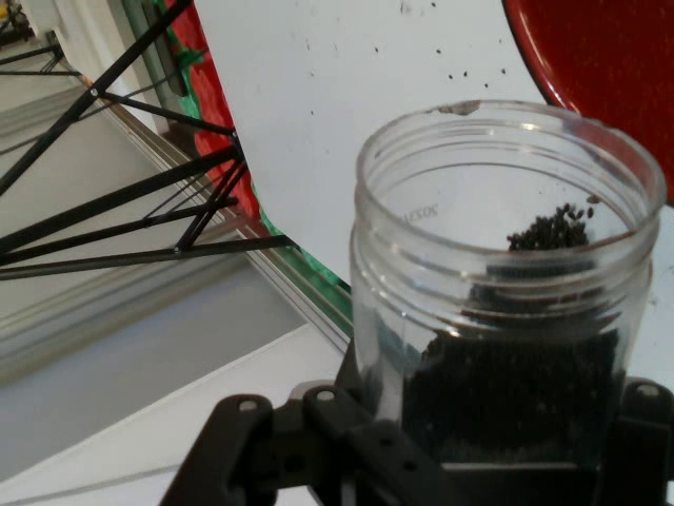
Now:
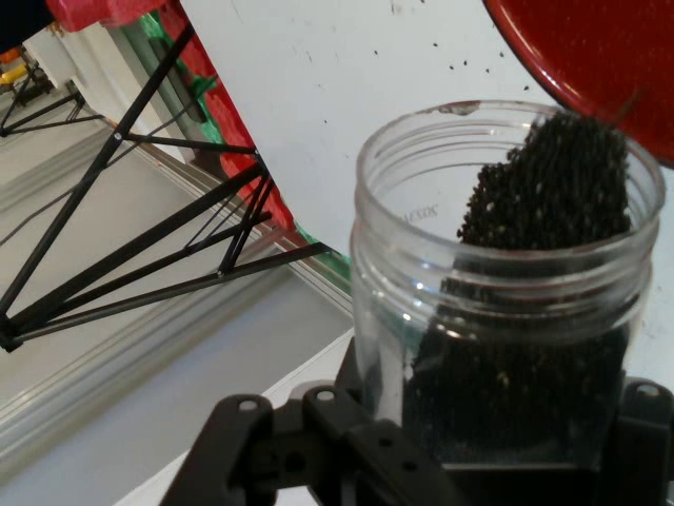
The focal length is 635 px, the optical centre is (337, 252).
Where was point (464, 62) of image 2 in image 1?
[464, 73]
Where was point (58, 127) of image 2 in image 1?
[31, 76]
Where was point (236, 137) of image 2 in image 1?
[215, 116]
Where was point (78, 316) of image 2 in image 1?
[22, 269]
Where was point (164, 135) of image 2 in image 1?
[141, 100]
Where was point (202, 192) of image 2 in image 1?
[169, 166]
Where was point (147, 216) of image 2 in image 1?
[109, 182]
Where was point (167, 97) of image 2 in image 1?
[151, 63]
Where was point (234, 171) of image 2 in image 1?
[206, 150]
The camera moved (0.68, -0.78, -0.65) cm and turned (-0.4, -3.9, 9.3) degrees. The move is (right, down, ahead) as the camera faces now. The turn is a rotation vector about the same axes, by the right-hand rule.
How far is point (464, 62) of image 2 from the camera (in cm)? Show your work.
Same point in image 1: (464, 73)
Lens distortion: small
With the camera's turn undone = (464, 73) rotated by (0.4, 3.9, -9.3) degrees = (478, 44)
Disparity in y = 44 - 62 = -18 px
Pixels from centre = 44 - 252 = -208 px
Depth = (focal length · move down - pixels from centre · move ahead) / disparity = (635 · (-0.78) - (-208) · (-0.65)) / (-18) = (-495.3 - 135.2) / (-18) = -630.5 / (-18) = 35.0 cm
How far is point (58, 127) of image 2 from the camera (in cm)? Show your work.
Same point in image 1: (31, 76)
Lens distortion: small
With the camera's turn undone = (31, 76) rotated by (0.4, 3.9, -9.3) degrees = (58, 124)
Disparity in y = 124 - 127 = -3 px, too small to triangulate
Depth by eye ≈ 279.2 cm
